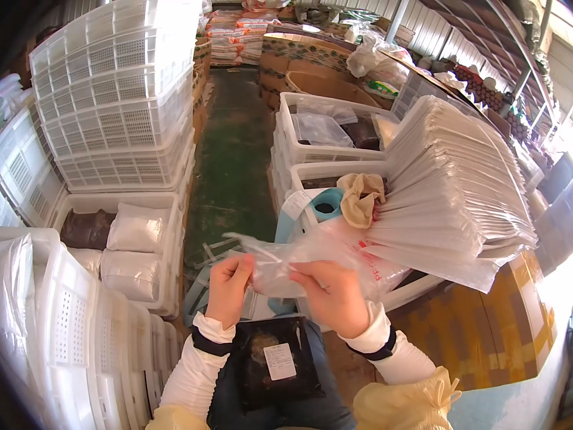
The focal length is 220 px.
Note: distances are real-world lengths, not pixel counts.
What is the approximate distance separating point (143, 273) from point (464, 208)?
779 mm

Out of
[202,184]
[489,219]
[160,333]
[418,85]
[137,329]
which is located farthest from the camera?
[202,184]

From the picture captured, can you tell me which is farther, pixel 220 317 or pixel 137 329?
pixel 137 329

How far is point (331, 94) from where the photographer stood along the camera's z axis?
1324mm

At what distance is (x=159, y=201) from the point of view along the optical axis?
2.254 ft

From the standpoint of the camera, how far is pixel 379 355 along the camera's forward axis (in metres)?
0.23

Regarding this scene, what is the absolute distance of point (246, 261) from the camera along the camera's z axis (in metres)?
0.28

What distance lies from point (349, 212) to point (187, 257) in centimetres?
78.3

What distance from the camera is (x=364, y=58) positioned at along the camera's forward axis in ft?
3.84

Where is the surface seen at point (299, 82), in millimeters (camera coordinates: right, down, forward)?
(71, -897, 1295)

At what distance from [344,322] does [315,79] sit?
1.53m

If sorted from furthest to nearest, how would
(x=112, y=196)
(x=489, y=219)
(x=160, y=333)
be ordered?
1. (x=112, y=196)
2. (x=160, y=333)
3. (x=489, y=219)

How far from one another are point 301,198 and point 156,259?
505 mm

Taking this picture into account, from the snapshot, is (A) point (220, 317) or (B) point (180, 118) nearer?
(A) point (220, 317)

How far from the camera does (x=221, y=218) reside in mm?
1078

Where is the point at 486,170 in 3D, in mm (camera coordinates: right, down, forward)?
(412, -98, 311)

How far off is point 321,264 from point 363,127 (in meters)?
0.71

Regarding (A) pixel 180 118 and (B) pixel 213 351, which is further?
(A) pixel 180 118

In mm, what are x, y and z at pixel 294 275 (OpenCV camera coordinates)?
(10, 76, 268)

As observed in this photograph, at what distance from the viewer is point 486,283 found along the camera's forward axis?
159mm

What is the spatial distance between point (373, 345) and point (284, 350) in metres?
0.20

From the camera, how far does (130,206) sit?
662mm

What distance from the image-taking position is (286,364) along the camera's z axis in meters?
0.34
